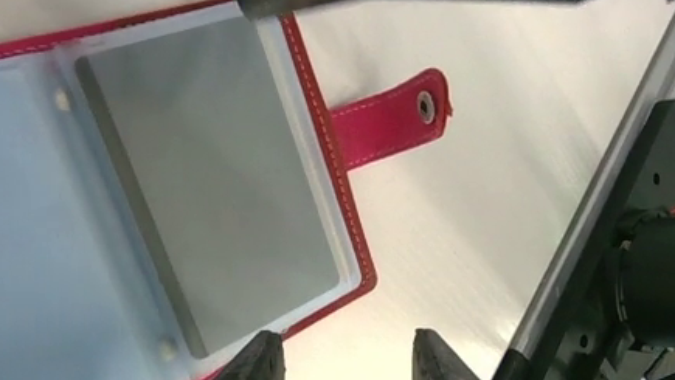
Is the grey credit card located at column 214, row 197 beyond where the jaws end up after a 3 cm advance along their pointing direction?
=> Yes.
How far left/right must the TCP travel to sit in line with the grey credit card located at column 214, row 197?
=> 3.7 cm to the left.
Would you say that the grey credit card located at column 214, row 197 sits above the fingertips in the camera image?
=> Yes.
